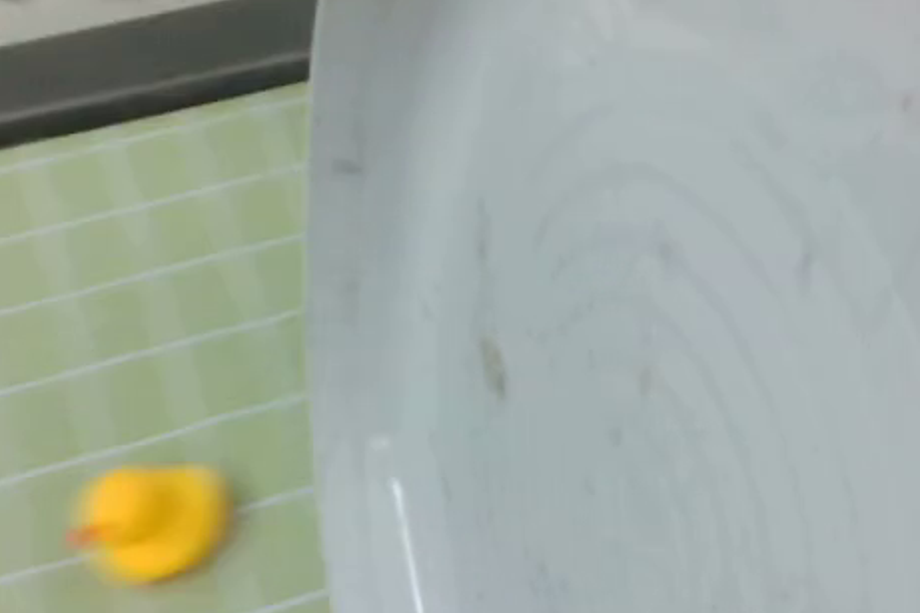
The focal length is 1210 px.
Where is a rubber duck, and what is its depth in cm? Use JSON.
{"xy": [154, 524], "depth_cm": 45.4}
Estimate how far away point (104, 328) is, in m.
0.537
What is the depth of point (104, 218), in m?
0.576
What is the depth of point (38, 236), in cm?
57.2
